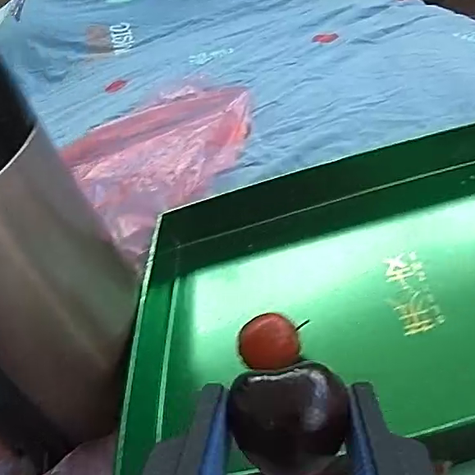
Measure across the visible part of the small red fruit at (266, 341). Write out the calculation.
Real size ≈ 3.2 cm
Edge pixels: (236, 341), (299, 341)
Apparent size = 299 - 236 = 63 px
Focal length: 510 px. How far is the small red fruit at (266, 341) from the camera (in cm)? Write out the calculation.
Depth = focal length * real size / apparent size = 510 * 3.2 / 63 = 25.9 cm
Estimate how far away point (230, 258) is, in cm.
35.1
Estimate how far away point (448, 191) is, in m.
0.335
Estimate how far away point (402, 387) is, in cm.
23.4
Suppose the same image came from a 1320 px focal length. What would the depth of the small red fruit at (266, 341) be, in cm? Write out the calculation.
Depth = focal length * real size / apparent size = 1320 * 3.2 / 63 = 67.0 cm
